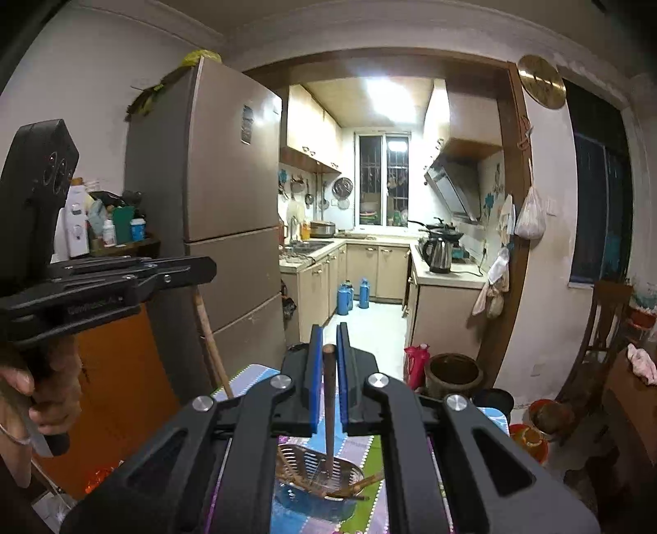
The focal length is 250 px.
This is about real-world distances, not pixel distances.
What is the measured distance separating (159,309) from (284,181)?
200.7cm

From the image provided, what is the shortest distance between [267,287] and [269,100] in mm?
945

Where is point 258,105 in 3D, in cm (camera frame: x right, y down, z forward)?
(-32.5, -75.8, 93.7)

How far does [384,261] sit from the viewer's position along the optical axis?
3.026 metres

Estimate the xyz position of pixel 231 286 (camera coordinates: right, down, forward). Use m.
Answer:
(-0.401, 0.061, 0.970)

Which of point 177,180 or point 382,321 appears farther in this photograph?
point 382,321

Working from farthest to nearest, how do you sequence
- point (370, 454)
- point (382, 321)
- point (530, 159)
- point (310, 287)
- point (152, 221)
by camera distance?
1. point (382, 321)
2. point (310, 287)
3. point (530, 159)
4. point (152, 221)
5. point (370, 454)

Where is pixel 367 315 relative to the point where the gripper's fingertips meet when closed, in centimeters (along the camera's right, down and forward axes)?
(43.4, 46.6, 274.1)

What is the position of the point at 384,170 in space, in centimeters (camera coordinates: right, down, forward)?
(77.2, -142.3, 329.6)

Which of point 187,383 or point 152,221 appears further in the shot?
point 187,383

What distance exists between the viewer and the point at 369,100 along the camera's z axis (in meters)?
2.165

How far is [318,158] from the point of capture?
2334mm

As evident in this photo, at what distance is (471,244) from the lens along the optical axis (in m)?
2.051

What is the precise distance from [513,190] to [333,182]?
260.7 centimetres

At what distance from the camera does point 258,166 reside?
103.5 cm

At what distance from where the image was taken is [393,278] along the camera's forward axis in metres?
3.045

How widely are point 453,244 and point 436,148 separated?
31.77 inches

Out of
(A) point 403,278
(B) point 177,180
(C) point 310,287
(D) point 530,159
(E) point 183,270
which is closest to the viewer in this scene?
(E) point 183,270

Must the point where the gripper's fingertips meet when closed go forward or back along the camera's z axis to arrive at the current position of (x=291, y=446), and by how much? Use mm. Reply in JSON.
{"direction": "forward", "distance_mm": 199}

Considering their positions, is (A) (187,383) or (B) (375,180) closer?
(A) (187,383)

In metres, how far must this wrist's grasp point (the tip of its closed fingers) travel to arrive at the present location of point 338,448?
0.474

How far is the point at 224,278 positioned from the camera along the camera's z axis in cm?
93.1

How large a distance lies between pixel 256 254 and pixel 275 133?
0.623 meters

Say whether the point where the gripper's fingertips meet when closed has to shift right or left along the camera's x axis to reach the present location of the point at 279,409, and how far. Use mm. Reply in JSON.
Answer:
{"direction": "left", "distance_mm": 17}

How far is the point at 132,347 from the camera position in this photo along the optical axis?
0.743 m

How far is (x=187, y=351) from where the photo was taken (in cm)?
91.0

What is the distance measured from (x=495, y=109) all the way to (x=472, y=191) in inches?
32.62
